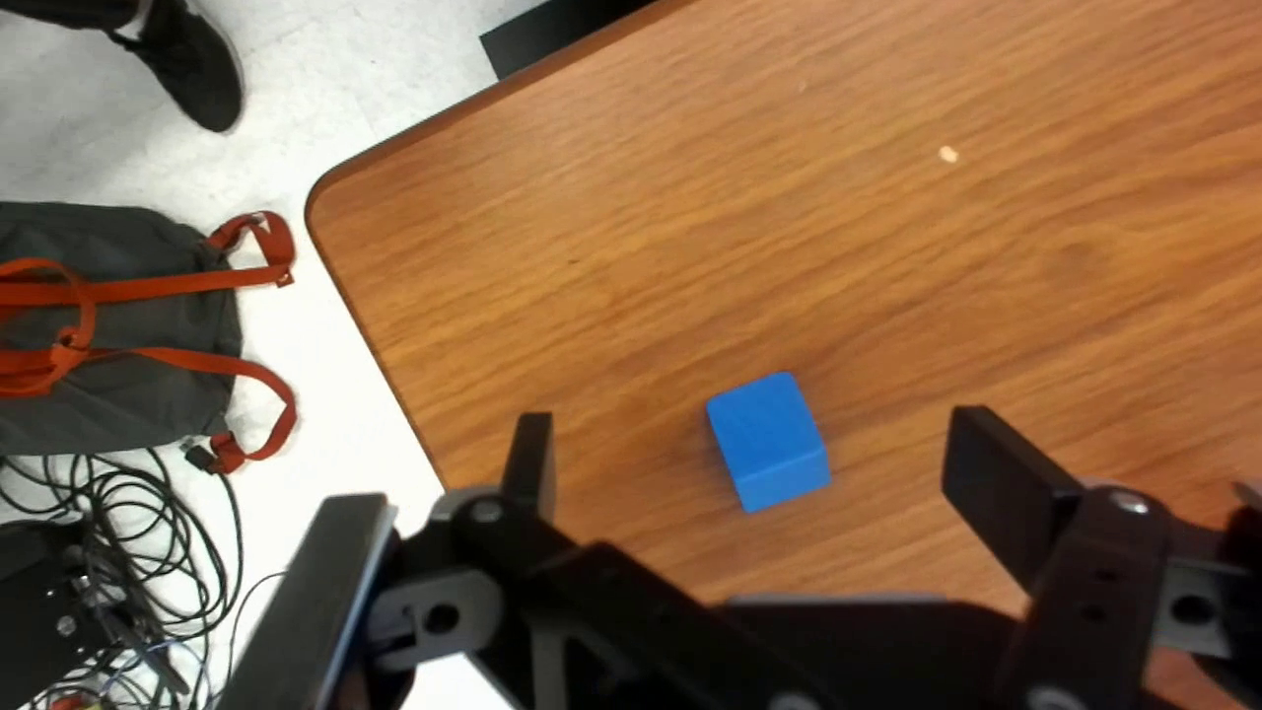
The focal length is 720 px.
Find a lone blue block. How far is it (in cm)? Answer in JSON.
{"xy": [768, 435], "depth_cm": 21.6}
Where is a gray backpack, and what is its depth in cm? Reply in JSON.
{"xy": [152, 323], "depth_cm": 90.2}
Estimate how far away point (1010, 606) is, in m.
0.244
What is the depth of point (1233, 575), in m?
0.109
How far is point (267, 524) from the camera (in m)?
1.045
